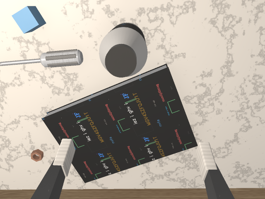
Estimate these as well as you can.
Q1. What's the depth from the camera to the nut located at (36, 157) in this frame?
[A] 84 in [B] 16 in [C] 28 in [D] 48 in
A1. B

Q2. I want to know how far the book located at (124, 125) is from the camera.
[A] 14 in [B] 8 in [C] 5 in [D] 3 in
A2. A

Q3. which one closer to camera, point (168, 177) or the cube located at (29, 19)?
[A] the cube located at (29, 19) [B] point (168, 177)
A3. A

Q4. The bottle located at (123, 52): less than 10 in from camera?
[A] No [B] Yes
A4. B

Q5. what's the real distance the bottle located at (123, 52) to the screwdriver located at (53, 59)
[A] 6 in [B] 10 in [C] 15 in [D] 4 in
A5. A

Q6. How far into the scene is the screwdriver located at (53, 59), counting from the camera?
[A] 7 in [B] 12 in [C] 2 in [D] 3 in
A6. B

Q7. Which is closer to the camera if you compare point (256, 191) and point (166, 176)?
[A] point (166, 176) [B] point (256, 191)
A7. A

